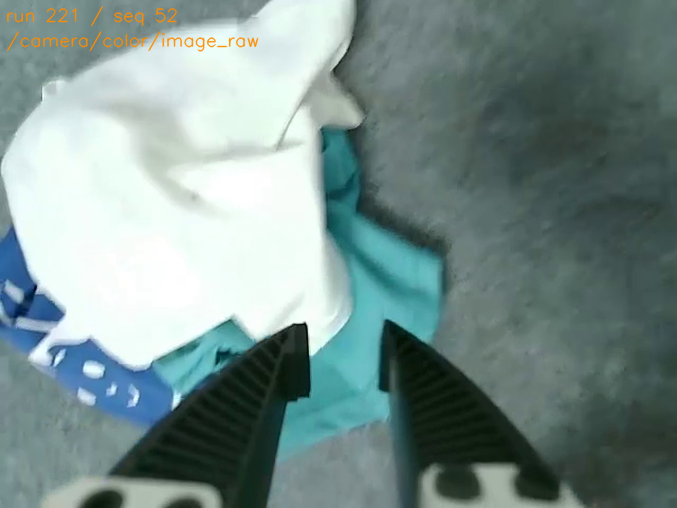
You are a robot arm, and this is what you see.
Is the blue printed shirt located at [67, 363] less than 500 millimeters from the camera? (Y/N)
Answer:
Y.
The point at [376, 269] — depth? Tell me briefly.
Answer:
Roughly 242 millimeters from the viewpoint.
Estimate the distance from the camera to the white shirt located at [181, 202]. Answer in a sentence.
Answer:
It's about 217 millimeters away.
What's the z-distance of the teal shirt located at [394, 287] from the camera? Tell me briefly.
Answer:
Looks like 240 millimeters.
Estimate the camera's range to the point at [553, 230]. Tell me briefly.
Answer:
About 252 millimeters.
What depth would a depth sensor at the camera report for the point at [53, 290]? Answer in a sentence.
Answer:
It's 245 millimeters away.
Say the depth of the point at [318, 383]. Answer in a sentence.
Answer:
I'd say 267 millimeters.
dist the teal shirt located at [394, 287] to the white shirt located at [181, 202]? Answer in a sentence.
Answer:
They're about 110 millimeters apart.
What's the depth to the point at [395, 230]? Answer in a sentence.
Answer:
It's 270 millimeters away.
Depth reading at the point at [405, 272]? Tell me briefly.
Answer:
Estimated at 242 millimeters.
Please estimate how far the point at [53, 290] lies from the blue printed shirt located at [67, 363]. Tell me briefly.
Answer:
Around 42 millimeters, point to point.
